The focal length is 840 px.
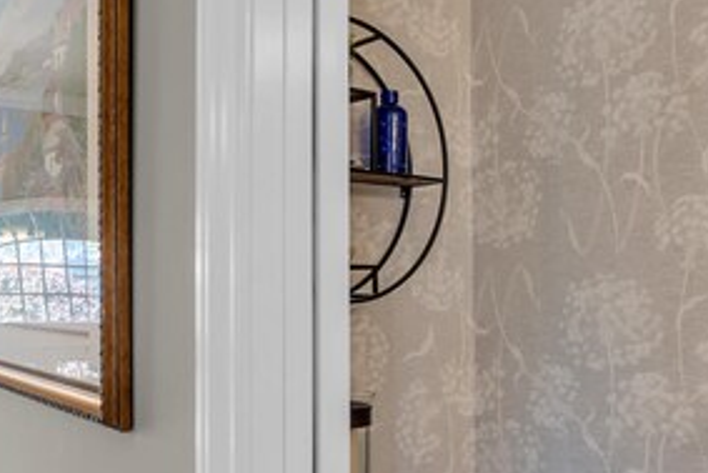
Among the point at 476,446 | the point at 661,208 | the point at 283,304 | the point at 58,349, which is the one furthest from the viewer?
the point at 476,446

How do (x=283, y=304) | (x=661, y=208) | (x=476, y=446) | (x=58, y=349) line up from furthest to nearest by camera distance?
1. (x=476, y=446)
2. (x=661, y=208)
3. (x=58, y=349)
4. (x=283, y=304)

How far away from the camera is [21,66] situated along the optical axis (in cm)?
134

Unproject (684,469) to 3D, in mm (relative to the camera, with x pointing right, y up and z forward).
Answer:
(665, -470, 1668)

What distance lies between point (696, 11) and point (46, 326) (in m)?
1.35

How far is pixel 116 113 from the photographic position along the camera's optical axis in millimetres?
1016

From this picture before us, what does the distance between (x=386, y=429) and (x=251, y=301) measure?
46.4 inches

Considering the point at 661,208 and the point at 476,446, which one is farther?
the point at 476,446

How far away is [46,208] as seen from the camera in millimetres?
1245

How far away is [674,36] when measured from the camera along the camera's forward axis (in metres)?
1.73

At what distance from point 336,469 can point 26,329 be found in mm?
644

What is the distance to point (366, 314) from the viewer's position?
6.32 ft

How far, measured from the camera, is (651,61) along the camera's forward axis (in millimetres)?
1767

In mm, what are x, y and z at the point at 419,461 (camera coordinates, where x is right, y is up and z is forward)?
(155, -540, 1986)

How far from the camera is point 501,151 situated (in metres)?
2.06

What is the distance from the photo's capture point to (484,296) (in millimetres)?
2075

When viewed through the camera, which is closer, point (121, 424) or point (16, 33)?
point (121, 424)

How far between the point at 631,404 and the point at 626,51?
75 cm

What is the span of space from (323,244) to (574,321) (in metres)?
1.14

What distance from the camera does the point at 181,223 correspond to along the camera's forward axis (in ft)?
2.97

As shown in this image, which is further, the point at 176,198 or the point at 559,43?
the point at 559,43

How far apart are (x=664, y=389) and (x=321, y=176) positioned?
1122 mm

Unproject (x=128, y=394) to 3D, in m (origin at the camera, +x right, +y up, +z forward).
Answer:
(-0.27, -0.19, 0.99)
